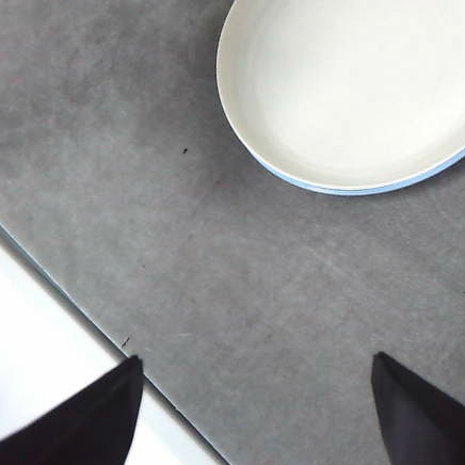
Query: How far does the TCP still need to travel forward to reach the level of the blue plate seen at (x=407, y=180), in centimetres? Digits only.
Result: 19.8
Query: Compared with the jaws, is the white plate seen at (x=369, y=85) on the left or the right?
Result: right
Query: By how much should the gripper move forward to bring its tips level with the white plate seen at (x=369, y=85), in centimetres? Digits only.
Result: 25.6
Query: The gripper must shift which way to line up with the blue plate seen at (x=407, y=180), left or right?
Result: right
